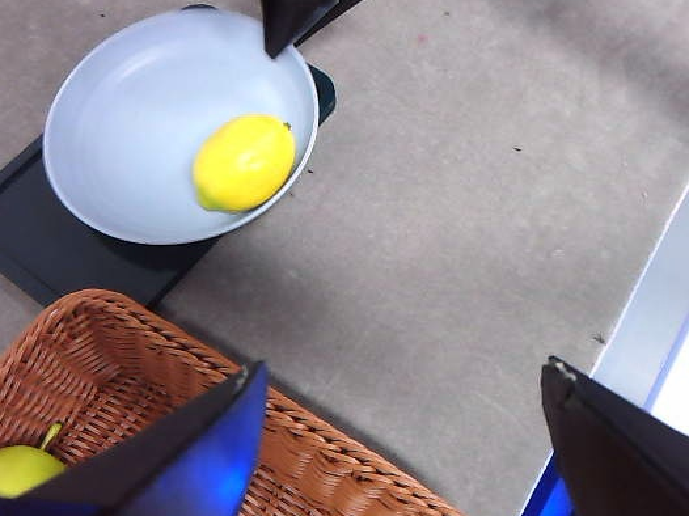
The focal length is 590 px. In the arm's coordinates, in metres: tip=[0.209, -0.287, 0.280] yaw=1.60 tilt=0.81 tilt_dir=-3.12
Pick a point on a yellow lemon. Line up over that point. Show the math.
Yellow lemon: at (244, 161)
Going straight down, the gripper lands at: (407, 489)
Error right in the picture ≈ -0.110 m
Error up in the picture ≈ 0.204 m
Picture right, in the arm's axes = (cos(yaw), sin(yaw)) = (cos(1.60), sin(1.60)) = (-0.029, 1.000)
Picture up, in the arm's axes = (-sin(yaw), cos(yaw)) = (-1.000, -0.029)
Move = error right · picture right + error up · picture up = -0.110 · (-0.029, 1.000) + 0.204 · (-1.000, -0.029) = (-0.201, -0.116) m
Goal = tip + move = (0.209, -0.287) + (-0.201, -0.116) = (0.008, -0.403) m
Length of the move = √((-0.201)² + (-0.116)²) = 0.232 m
Lined up already (within 0.02 m)? 0.232 ≥ 0.02, so no
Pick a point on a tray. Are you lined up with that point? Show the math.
Tray: at (32, 240)
Going straight down, the gripper lands at: (407, 489)
Error right in the picture ≈ -0.271 m
Error up in the picture ≈ 0.170 m
Picture right, in the arm's axes = (cos(yaw), sin(yaw)) = (cos(1.60), sin(1.60)) = (-0.029, 1.000)
Picture up, in the arm's axes = (-sin(yaw), cos(yaw)) = (-1.000, -0.029)
Move = error right · picture right + error up · picture up = -0.271 · (-0.029, 1.000) + 0.170 · (-1.000, -0.029) = (-0.162, -0.276) m
Goal = tip + move = (0.209, -0.287) + (-0.162, -0.276) = (0.047, -0.563) m
Length of the move = √((-0.162)² + (-0.276)²) = 0.320 m
Lined up (within 0.02 m)? 0.320 ≥ 0.02, so no
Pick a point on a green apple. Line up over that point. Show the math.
Green apple: at (9, 468)
Going straight down, the gripper lands at: (407, 489)
Error right in the picture ≈ -0.206 m
Error up in the picture ≈ 0.005 m
Picture right, in the arm's axes = (cos(yaw), sin(yaw)) = (cos(1.60), sin(1.60)) = (-0.029, 1.000)
Picture up, in the arm's axes = (-sin(yaw), cos(yaw)) = (-1.000, -0.029)
Move = error right · picture right + error up · picture up = -0.206 · (-0.029, 1.000) + 0.005 · (-1.000, -0.029) = (0.001, -0.206) m
Goal = tip + move = (0.209, -0.287) + (0.001, -0.206) = (0.210, -0.493) m
Length of the move = √(0.001² + (-0.206)²) = 0.206 m
Lined up already (within 0.02 m)? 0.206 ≥ 0.02, so no
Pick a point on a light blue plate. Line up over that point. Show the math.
Light blue plate: at (121, 101)
Going straight down, the gripper lands at: (407, 489)
Error right in the picture ≈ -0.227 m
Error up in the picture ≈ 0.291 m
Picture right, in the arm's axes = (cos(yaw), sin(yaw)) = (cos(1.60), sin(1.60)) = (-0.029, 1.000)
Picture up, in the arm's axes = (-sin(yaw), cos(yaw)) = (-1.000, -0.029)
Move = error right · picture right + error up · picture up = -0.227 · (-0.029, 1.000) + 0.291 · (-1.000, -0.029) = (-0.284, -0.235) m
Goal = tip + move = (0.209, -0.287) + (-0.284, -0.235) = (-0.075, -0.522) m
Length of the move = √((-0.284)² + (-0.235)²) = 0.369 m
Lined up already (within 0.02 m)? 0.369 ≥ 0.02, so no
